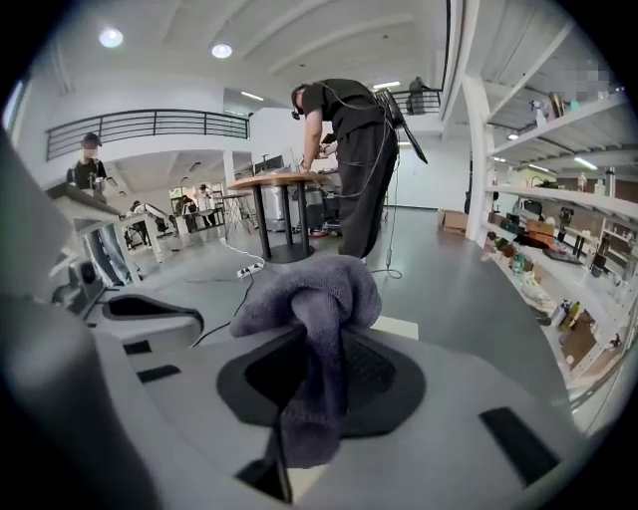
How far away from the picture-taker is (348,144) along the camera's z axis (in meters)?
0.730

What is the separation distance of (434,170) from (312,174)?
199.93 inches

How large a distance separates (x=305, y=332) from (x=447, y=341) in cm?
77.9

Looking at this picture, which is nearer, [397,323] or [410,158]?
[397,323]

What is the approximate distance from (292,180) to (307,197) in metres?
0.763

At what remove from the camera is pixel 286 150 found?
10.771 ft

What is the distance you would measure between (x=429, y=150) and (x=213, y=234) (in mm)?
6631

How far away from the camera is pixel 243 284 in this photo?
106.0cm

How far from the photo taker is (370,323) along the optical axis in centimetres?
10.8

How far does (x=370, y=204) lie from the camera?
0.869 meters

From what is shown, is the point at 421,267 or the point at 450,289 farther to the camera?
the point at 421,267

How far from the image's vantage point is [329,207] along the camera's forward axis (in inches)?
70.05

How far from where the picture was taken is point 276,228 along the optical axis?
8.212 ft

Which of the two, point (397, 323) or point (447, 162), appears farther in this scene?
point (447, 162)

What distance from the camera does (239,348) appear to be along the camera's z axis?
6.3cm

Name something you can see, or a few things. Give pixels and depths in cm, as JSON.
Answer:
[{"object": "crumpled purple terry cloth", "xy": [311, 294], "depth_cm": 9.9}]

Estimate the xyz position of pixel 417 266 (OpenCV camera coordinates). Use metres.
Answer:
(0.810, 0.135, 1.127)

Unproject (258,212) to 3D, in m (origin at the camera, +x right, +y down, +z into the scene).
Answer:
(-0.575, -0.353, 1.331)
